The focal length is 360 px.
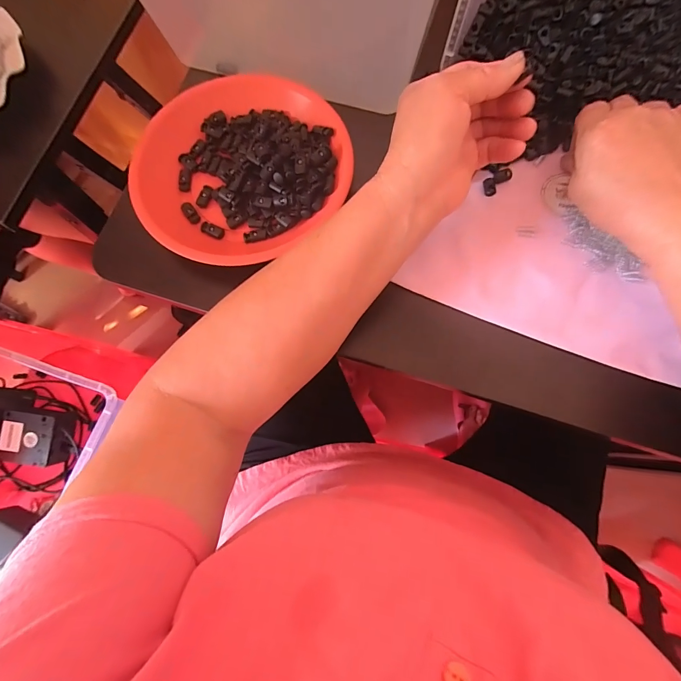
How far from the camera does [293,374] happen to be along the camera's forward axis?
0.883ft

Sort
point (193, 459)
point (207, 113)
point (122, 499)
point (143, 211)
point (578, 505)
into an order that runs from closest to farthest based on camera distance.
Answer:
point (122, 499), point (193, 459), point (143, 211), point (207, 113), point (578, 505)

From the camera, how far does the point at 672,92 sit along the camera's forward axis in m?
0.32

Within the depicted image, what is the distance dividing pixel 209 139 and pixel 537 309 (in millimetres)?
340

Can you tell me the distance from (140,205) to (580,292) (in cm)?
38.7

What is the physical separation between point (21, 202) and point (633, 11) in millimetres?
578

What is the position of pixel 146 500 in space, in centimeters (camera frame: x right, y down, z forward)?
(-10.3, 8.5, 19.2)

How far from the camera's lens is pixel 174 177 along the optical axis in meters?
0.34

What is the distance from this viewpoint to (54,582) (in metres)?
0.15

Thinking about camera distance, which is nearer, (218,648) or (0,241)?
(218,648)

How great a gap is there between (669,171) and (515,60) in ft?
0.42

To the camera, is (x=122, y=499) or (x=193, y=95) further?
(x=193, y=95)

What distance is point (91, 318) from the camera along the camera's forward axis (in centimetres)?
113.7

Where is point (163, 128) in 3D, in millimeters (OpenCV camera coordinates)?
(-162, -194, 332)

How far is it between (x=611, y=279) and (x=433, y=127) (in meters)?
0.21

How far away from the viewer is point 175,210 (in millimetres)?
332

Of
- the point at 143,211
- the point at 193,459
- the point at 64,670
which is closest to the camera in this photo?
the point at 64,670

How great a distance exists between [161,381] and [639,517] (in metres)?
1.21

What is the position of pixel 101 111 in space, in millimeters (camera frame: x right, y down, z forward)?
(-610, -586, 923)

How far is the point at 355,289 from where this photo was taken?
25.5 cm

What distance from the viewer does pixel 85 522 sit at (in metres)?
0.17

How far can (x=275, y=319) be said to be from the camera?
0.804ft

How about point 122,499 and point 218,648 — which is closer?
point 218,648
